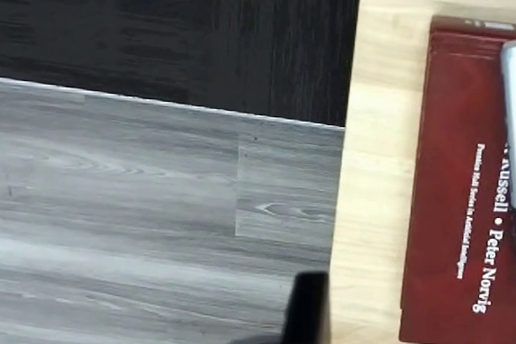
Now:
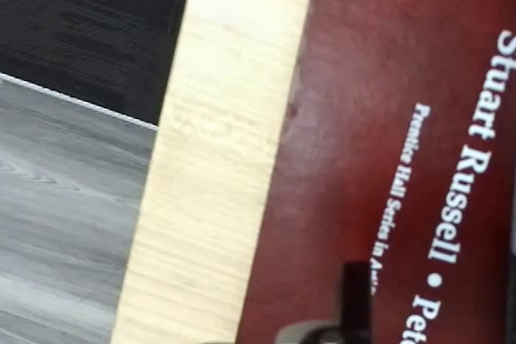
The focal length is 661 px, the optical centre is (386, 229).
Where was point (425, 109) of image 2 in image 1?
[482, 145]
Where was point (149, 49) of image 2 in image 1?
[199, 45]
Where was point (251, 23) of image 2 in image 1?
[382, 108]
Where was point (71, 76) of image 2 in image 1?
[139, 80]
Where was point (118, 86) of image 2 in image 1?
[179, 81]
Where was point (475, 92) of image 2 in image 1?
[504, 134]
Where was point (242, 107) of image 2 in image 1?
[383, 149]
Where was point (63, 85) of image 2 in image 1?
[134, 89]
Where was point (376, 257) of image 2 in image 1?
[468, 215]
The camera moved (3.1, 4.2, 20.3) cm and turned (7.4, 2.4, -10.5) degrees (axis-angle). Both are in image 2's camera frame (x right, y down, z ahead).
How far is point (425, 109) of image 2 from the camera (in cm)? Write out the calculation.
In image 1: (482, 145)
Lens distortion: small
Corrected for the turn = (482, 145) rotated by (-7.4, -2.4, 10.5) degrees = (459, 247)
Disparity in y = 247 − 109 = 138 px
Pixels from centre = 247 − 229 = 18 px
Depth = (focal length × move down − pixels from centre × move ahead) / disparity = (661 × 4.2 − 18 × 20.3) / 138 = (2776.2 − 365.4) / 138 = 2410.8 / 138 = 17.5 cm
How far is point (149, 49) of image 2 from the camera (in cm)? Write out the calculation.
In image 1: (199, 45)
Lens distortion: small
Corrected for the turn = (199, 45) rotated by (-7.4, -2.4, 10.5) degrees = (203, 100)
Disparity in x = 203 − 149 = 54 px
Pixels from centre = 203 − 386 = -183 px
Depth = (focal length × move right − pixels from centre × move ahead) / disparity = (661 × 3.1 − (-183) × 20.3) / 54 = (2049.1 − (-3714.9)) / 54 = 5764 / 54 = 106.7 cm
